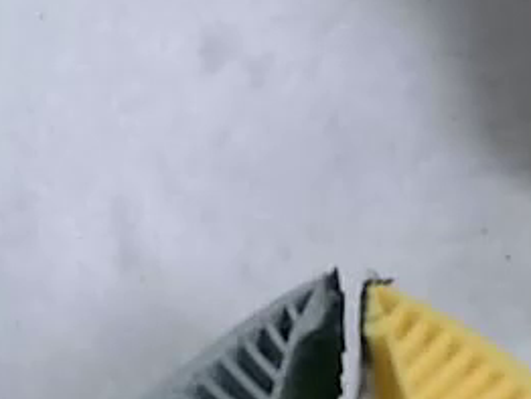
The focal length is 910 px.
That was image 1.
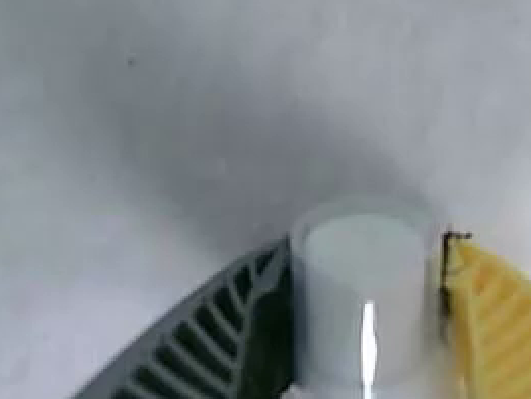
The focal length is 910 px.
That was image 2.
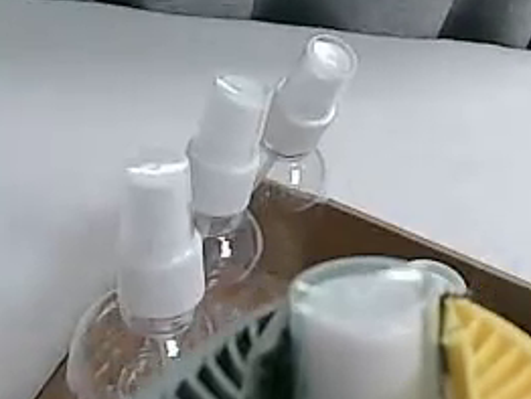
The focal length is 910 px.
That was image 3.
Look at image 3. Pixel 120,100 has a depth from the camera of 46.7 centimetres.
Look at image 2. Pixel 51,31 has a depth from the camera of 12.1 centimetres.
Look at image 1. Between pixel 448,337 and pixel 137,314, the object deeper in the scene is pixel 137,314.
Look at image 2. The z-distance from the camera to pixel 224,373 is 10.6 centimetres.
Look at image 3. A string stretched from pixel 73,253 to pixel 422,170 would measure 17.3 centimetres.
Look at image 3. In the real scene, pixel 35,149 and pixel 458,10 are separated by 27.5 centimetres, point to point.
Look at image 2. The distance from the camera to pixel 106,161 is 12.5 centimetres.
